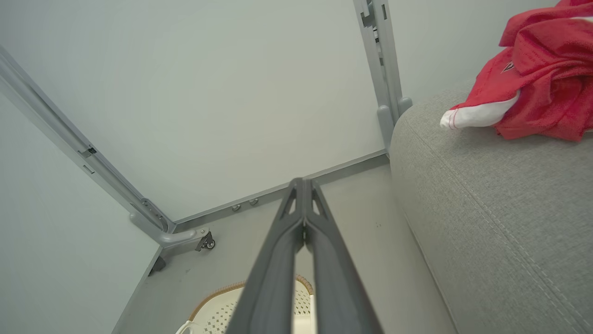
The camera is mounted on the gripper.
### Which is closer to the camera if you compare point (476, 87) and point (274, 67)?
A: point (274, 67)
B: point (476, 87)
B

### Which is nearer to us in this shot, point (250, 259) or point (433, 121)?
A: point (250, 259)
B: point (433, 121)
B

### Between point (204, 319) and point (75, 159), what's closest to the camera?
A: point (204, 319)
B: point (75, 159)
A

### How far from the camera would you say point (118, 166) is?
A: 329mm
B: 790mm
C: 1223mm
D: 510mm
B

### I'd like to know the distance between point (118, 166) and point (476, 87).
A: 612mm
B: 1004mm
B

